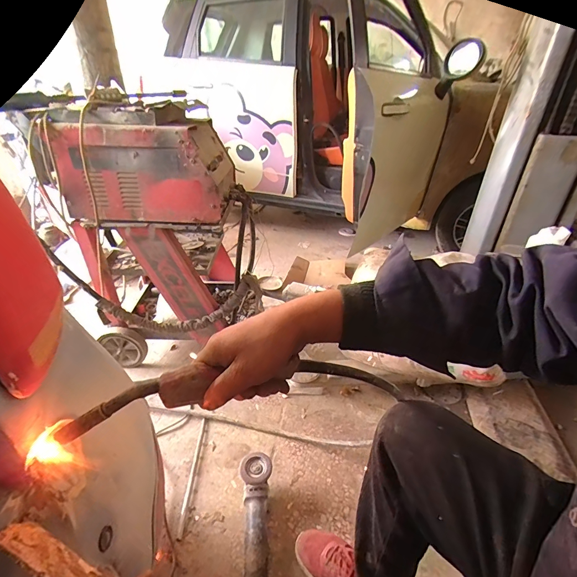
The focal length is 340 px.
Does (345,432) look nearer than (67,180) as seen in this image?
No

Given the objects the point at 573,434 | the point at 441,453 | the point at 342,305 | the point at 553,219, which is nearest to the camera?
the point at 342,305

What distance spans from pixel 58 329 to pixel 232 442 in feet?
2.713

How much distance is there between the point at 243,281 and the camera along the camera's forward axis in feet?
4.069

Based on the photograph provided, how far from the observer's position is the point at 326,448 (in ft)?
3.520

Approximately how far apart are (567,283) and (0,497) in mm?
524

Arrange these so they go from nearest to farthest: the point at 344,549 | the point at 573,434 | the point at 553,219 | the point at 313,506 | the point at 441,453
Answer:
1. the point at 441,453
2. the point at 344,549
3. the point at 313,506
4. the point at 573,434
5. the point at 553,219

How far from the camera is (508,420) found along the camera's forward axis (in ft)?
3.722

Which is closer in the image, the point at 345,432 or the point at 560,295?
the point at 560,295

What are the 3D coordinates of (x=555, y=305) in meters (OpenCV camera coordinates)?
(0.214, 0.014, 0.273)

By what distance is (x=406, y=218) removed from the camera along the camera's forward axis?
2.100m

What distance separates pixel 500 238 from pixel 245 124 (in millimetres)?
1683

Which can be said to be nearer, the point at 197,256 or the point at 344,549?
the point at 344,549

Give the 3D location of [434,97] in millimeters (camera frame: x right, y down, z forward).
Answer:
(751, -978, 1743)

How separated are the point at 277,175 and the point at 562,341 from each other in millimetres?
2220

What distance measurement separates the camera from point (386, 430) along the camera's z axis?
0.551 meters

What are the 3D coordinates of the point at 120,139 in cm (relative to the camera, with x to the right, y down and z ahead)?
(-46.8, -41.7, 94.9)

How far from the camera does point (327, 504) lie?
0.935m

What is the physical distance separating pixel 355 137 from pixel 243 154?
45.09 inches

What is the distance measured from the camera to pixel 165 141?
3.091 ft

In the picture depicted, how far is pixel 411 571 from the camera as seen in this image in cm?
59.5

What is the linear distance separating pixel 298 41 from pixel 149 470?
8.035ft

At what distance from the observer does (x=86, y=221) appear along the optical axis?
3.431 ft
